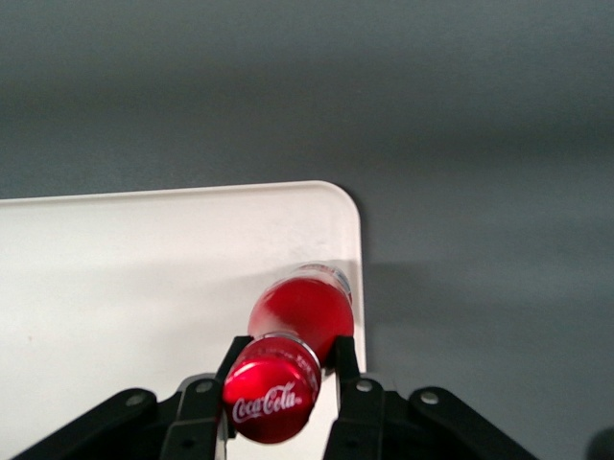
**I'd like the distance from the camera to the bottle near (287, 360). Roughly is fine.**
109 mm.

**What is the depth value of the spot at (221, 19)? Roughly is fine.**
302 mm.

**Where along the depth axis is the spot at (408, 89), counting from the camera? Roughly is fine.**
292 mm.

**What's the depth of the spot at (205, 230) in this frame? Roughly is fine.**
313 mm.

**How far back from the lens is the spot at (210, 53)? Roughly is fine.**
304 mm.

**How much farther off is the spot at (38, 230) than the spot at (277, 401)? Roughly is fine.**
219 mm.

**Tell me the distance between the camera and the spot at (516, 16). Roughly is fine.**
281 mm.

